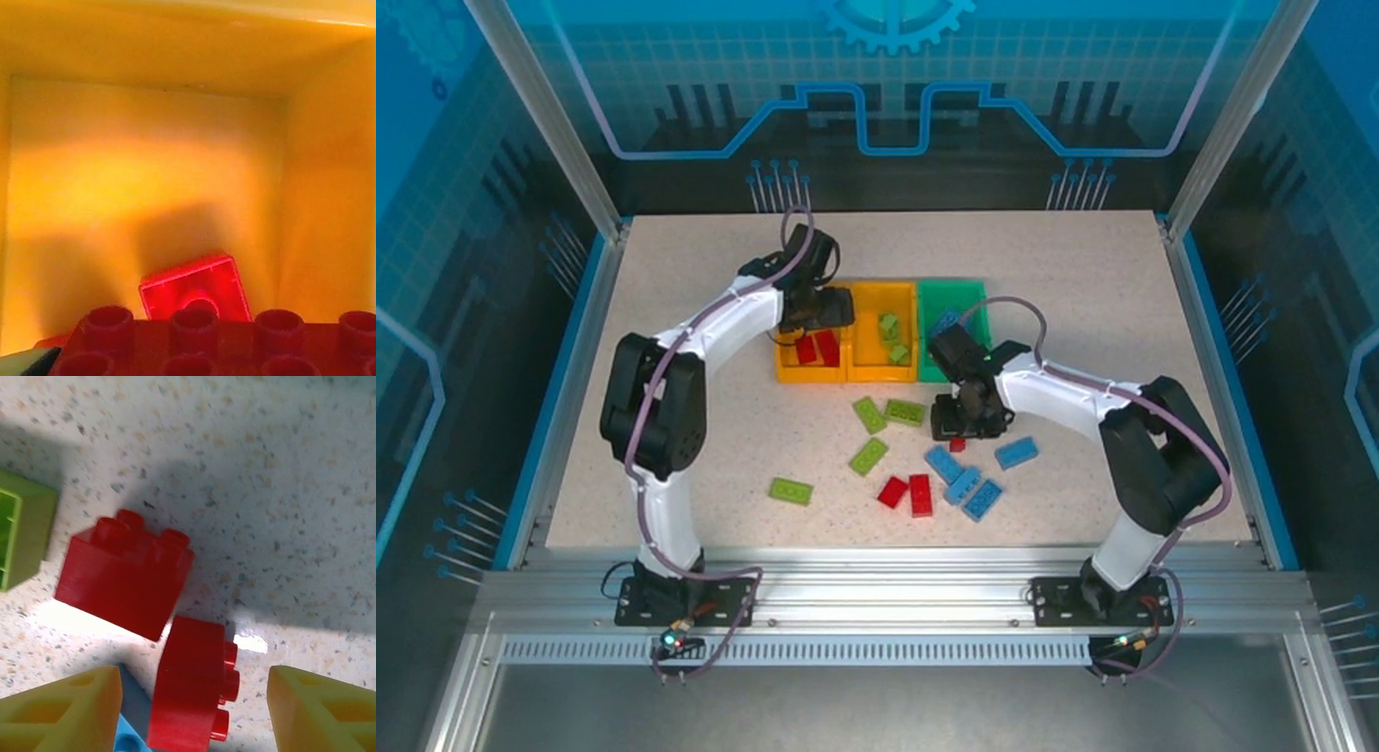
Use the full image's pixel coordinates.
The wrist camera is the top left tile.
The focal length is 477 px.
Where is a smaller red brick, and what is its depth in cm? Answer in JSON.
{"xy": [195, 286], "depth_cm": 16.0}
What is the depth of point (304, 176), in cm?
15.3
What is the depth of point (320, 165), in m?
0.140
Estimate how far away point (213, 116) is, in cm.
17.5
